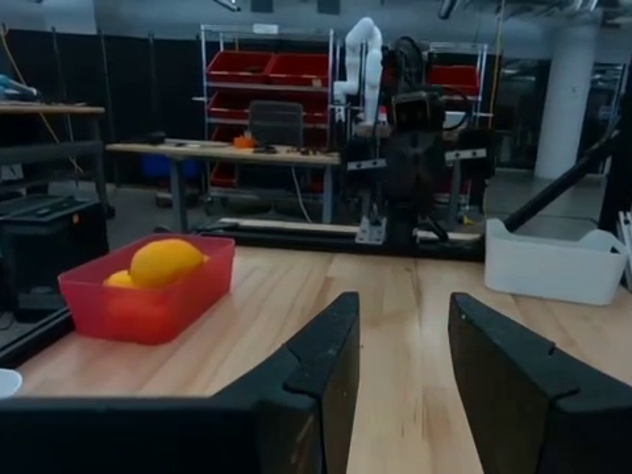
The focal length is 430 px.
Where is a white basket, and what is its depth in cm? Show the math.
Pixel: (566, 270)
Edges: (486, 255), (623, 270)
Span in pixels = √((623 − 486)² + (270 − 255)²) = 138 px
Physical span ≈ 18.5 cm
Depth = focal length × physical span ÷ span in pixels = 430 × 18.5 ÷ 138 = 57.6 cm
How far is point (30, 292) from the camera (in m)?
2.05
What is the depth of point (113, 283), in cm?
47.7
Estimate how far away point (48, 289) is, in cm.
206.3
